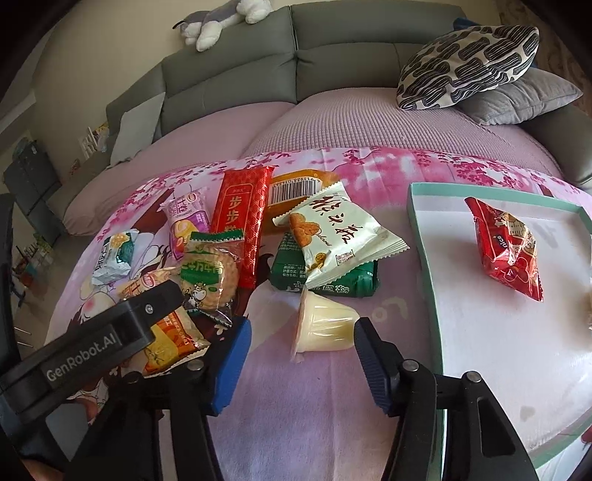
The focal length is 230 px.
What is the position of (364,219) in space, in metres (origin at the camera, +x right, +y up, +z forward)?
(0.043, 0.027, 0.145)

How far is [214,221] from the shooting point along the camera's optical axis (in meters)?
0.20

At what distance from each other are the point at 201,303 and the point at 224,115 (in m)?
0.82

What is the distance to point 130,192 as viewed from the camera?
537 millimetres

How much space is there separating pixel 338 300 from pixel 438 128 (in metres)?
0.37

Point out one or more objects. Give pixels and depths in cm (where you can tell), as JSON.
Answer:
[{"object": "grey sofa", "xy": [333, 56]}, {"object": "red snack packet", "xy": [507, 248]}, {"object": "white packet", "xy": [340, 237], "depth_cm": 13.7}, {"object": "teal-rimmed white tray", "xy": [418, 222]}, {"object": "pale jelly cup", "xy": [326, 326], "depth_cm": 11.8}]

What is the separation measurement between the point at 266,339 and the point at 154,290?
0.08 meters

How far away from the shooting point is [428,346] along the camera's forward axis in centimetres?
12.1

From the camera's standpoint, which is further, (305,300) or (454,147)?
(454,147)

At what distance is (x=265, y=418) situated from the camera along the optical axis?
0.12 metres

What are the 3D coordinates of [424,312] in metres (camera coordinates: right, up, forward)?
(0.084, -0.035, 0.134)

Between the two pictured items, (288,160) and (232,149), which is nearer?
(288,160)

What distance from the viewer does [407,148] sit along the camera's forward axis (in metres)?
0.28

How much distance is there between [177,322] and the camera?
140 mm

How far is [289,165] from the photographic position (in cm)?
28.7

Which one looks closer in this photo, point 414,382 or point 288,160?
point 414,382

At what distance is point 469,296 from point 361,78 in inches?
32.71

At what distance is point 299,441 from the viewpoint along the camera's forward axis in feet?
0.34
